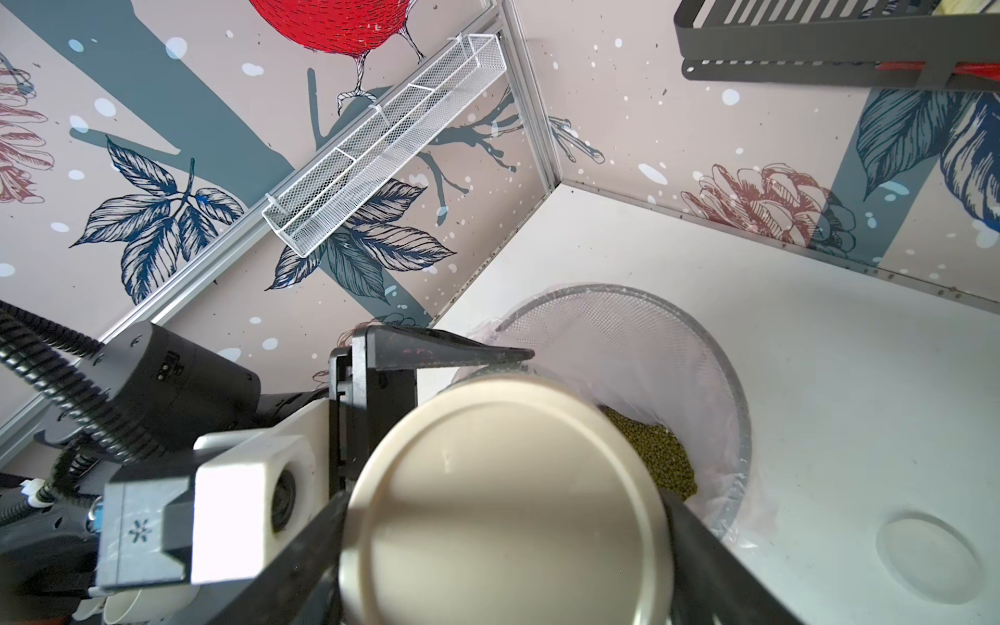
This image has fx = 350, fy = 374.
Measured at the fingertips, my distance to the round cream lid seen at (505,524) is 1 cm.
